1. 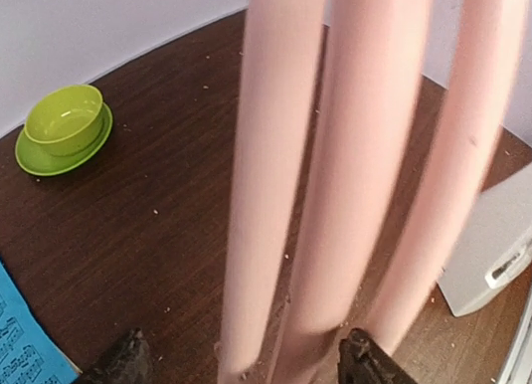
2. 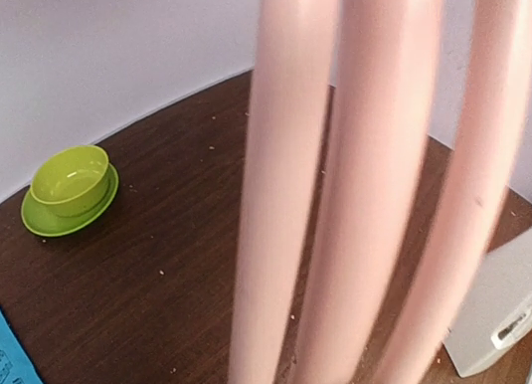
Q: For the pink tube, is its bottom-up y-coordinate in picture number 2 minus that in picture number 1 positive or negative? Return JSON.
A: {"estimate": "negative"}
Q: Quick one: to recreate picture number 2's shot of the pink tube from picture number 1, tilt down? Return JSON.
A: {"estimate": "no"}
